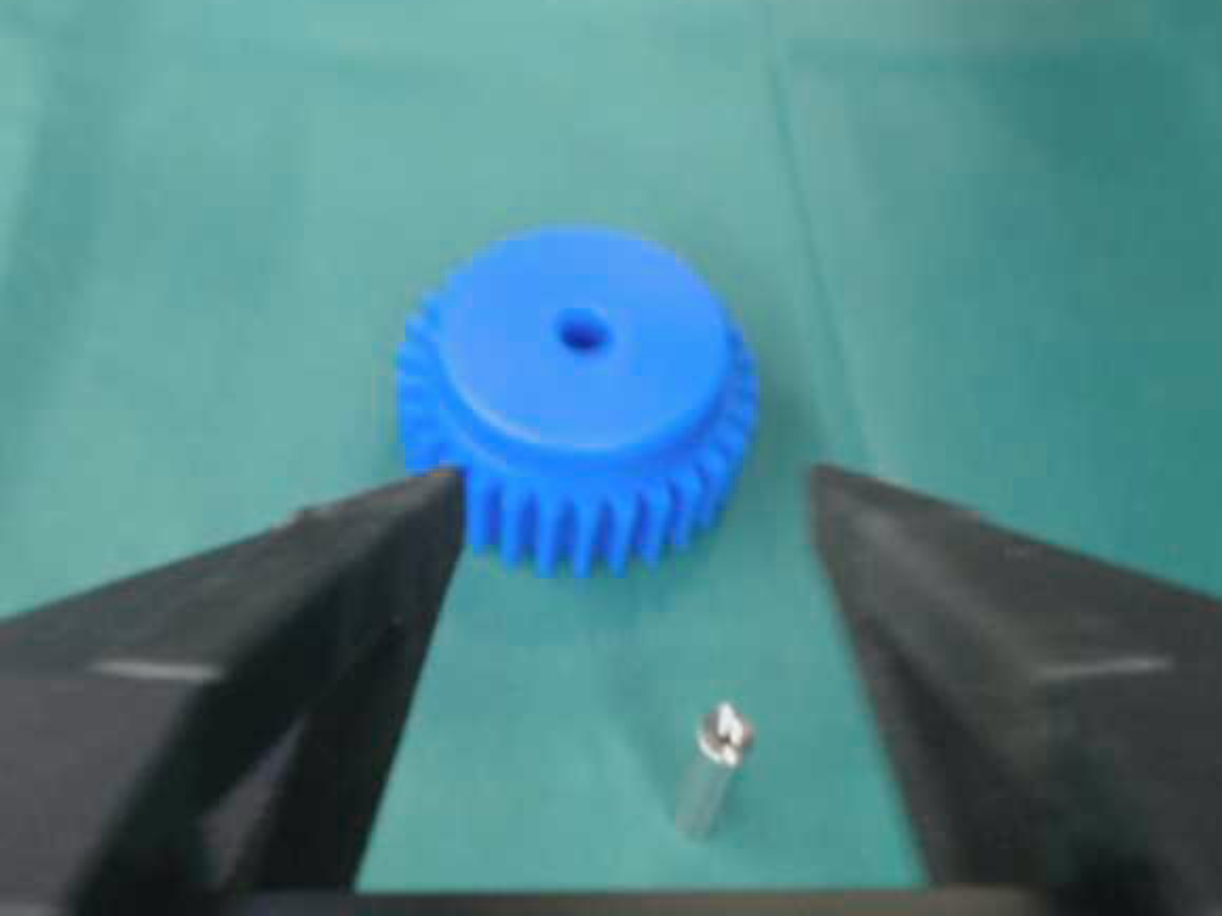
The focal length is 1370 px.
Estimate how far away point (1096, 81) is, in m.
0.45
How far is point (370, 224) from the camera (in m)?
0.38
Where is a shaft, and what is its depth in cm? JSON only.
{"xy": [710, 769], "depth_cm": 26.4}
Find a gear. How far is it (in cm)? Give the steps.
Location: (579, 397)
Endpoints: (465, 264), (692, 539)
Size in pixels = sqrt((692 - 465)^2 + (539 - 264)^2) = 357 px
Real size ≈ 8.5 cm
Depth = focal length * real size / size in pixels = 1370 * 8.5 / 357 = 32.6 cm
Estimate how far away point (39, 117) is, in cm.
39.2
